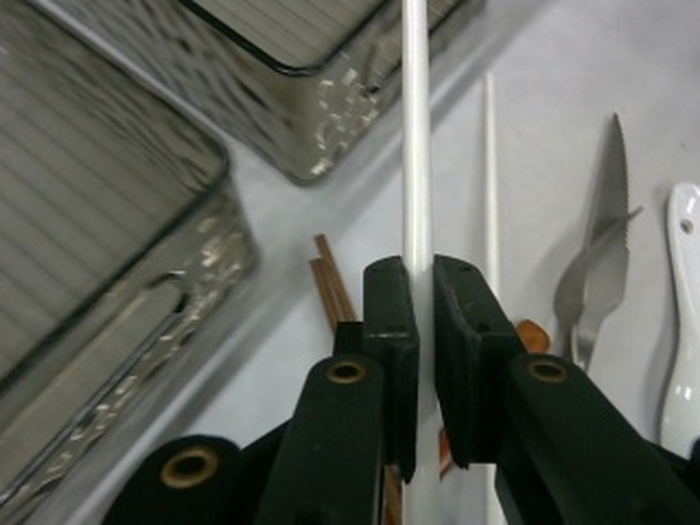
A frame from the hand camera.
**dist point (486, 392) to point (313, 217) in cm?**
around 14.9 cm

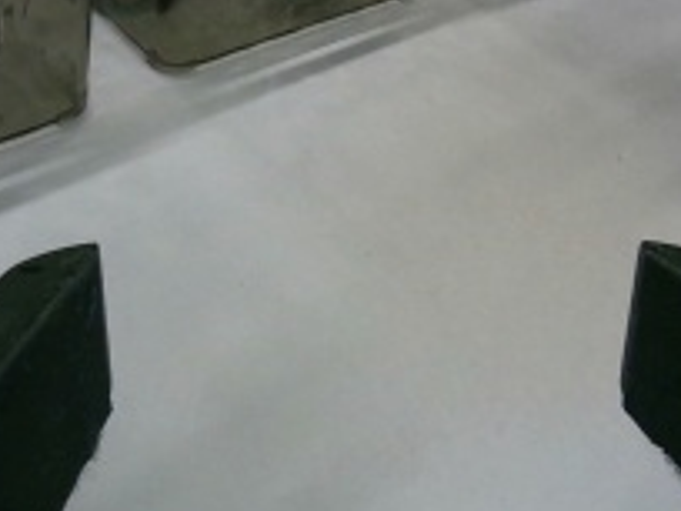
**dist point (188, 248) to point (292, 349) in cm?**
around 4.4 cm

